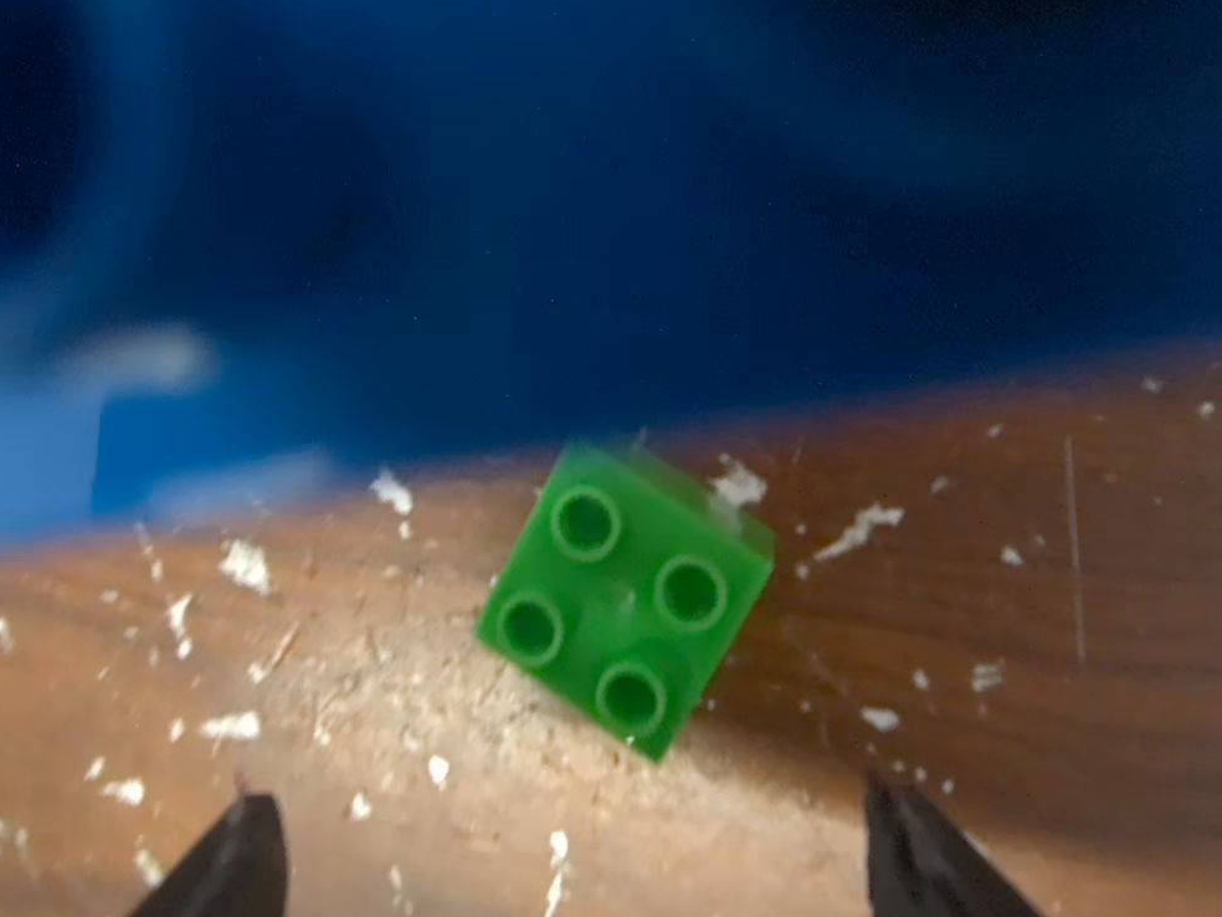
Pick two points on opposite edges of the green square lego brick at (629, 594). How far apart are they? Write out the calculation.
Actual size ~ 3.2 cm
Opposite edges: (521, 532), (727, 651)
Size in pixels = sqrt((727 - 521)**2 + (651 - 532)**2) = 238 px
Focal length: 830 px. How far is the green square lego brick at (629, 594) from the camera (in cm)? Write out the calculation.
Depth = focal length * actual size / size in pixels = 830 * 3.2 / 238 = 11.2 cm
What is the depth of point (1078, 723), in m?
0.12
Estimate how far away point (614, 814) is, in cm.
13.8
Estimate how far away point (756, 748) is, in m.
0.13
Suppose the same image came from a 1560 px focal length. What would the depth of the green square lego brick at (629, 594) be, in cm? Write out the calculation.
Depth = focal length * actual size / size in pixels = 1560 * 3.2 / 238 = 21.0 cm
